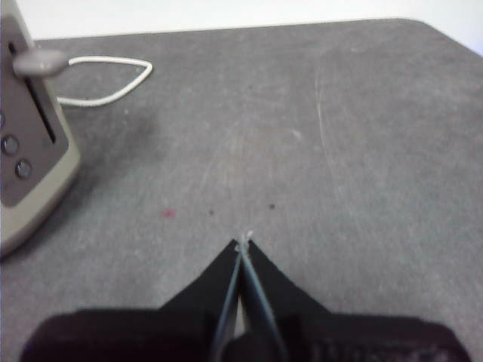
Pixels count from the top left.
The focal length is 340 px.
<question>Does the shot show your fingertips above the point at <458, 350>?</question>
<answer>Yes.</answer>
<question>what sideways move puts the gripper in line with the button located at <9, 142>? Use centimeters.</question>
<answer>Left by 15.9 centimeters.</answer>
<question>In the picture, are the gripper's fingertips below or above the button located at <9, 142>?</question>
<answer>Below.</answer>
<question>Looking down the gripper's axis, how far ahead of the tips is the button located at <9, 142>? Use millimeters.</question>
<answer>107 millimeters.</answer>
